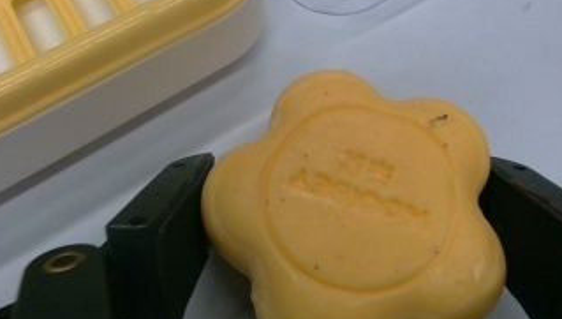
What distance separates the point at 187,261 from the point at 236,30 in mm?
64

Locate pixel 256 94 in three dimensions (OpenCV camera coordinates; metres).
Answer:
(-0.008, -0.021, 0.124)

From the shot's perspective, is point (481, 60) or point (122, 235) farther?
point (481, 60)

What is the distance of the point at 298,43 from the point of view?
0.130m

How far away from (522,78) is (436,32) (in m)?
0.032

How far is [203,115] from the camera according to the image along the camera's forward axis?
0.401 ft

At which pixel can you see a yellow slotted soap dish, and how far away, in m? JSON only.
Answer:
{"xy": [66, 25], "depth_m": 0.130}

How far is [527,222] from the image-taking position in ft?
0.233

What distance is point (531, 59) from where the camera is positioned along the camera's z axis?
120 millimetres

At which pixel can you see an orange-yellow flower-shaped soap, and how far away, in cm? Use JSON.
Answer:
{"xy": [354, 217], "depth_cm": 6.5}

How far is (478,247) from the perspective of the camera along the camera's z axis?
62 mm

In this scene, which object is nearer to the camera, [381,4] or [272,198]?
[272,198]

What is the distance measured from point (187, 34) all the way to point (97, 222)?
0.193 ft

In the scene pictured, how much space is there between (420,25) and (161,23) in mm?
86

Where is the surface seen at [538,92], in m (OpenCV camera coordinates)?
(0.082, -0.021, 0.116)

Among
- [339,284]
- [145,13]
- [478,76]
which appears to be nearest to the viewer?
[339,284]

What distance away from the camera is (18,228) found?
0.113 meters

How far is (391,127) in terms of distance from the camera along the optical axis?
0.223 feet

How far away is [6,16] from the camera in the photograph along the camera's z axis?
0.434 feet
